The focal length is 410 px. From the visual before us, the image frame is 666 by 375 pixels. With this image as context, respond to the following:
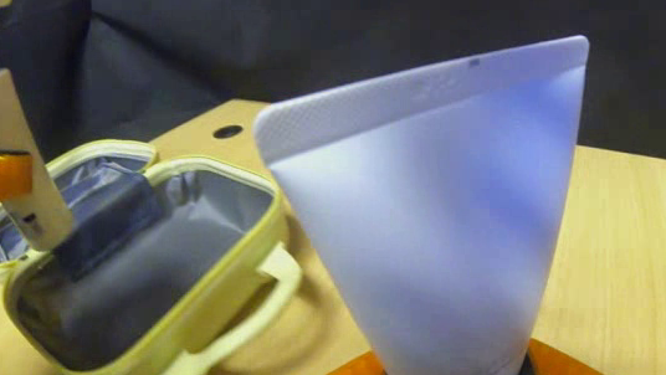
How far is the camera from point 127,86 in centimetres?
79.7

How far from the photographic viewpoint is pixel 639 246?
0.302 meters

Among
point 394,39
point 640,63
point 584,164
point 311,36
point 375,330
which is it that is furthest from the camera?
point 311,36

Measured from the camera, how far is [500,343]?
8.6 cm

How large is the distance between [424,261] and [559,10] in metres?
0.435

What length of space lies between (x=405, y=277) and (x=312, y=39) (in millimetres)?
569

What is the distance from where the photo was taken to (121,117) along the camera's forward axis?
32.97 inches

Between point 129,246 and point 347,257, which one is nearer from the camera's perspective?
point 347,257

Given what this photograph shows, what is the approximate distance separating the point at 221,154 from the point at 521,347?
1.864 feet

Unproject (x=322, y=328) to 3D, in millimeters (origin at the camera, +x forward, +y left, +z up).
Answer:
(308, 15, -128)

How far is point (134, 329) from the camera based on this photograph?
324mm

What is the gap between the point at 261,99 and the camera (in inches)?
28.72

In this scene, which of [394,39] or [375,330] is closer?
[375,330]

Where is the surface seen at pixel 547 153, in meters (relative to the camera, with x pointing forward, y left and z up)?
(0.067, -0.040, 0.007)

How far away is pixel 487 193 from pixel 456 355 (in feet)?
0.161

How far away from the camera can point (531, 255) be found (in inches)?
2.99

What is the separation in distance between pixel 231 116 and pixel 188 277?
0.427m

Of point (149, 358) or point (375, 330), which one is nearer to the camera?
point (375, 330)

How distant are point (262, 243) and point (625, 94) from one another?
447mm

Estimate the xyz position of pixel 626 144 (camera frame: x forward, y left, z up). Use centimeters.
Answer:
(42.3, -38.4, 6.4)

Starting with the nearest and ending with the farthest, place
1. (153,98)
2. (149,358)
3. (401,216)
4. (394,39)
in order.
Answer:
1. (401,216)
2. (149,358)
3. (394,39)
4. (153,98)

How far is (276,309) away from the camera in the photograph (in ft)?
0.899

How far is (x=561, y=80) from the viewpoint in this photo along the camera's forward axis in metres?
0.063
